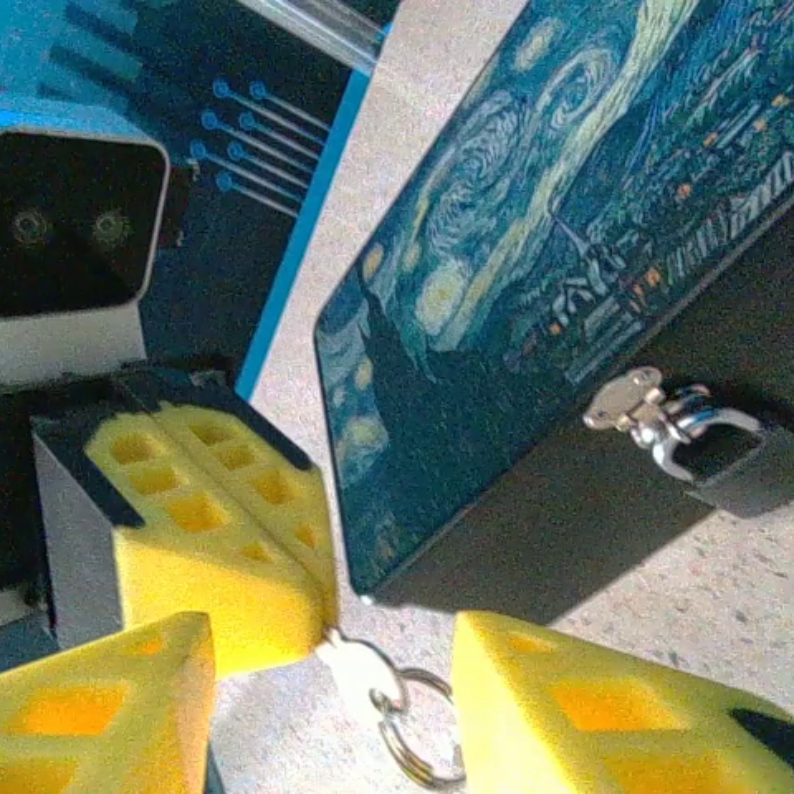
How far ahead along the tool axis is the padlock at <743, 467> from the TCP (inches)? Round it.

3 in

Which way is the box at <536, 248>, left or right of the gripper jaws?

right

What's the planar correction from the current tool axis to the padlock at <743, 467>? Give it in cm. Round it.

11 cm to the right, 2 cm down

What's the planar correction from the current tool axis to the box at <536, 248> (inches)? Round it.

3 in to the right, 1 in up

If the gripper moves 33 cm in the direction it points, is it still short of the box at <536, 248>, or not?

no

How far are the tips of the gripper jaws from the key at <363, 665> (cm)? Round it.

2 cm

